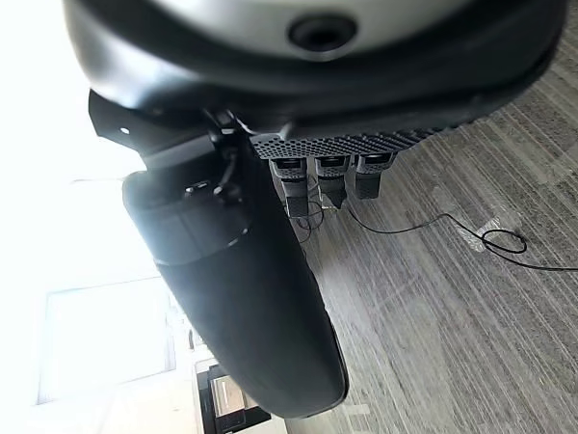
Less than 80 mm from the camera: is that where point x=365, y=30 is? yes
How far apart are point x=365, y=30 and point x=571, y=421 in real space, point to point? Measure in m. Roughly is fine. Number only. 0.95
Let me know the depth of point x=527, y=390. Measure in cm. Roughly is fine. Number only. 69
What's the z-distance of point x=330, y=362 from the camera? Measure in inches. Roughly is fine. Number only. 3
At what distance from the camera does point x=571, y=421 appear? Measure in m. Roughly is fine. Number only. 0.60
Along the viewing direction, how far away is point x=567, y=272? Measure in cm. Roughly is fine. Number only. 60
